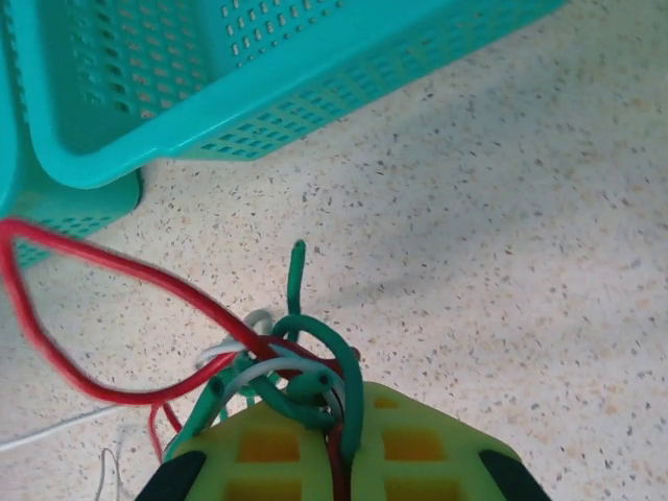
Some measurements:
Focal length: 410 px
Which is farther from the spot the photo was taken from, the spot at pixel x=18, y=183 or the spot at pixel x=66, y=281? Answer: spot at pixel x=66, y=281
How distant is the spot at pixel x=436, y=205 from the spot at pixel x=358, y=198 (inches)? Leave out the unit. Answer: 1.7
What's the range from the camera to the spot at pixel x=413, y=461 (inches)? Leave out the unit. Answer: 2.4
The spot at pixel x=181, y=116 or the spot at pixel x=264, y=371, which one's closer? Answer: spot at pixel x=264, y=371
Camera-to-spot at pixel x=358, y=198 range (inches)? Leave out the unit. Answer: 8.8
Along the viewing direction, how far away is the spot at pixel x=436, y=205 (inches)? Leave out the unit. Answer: 8.2
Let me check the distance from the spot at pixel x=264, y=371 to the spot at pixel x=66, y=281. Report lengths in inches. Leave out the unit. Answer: 11.5
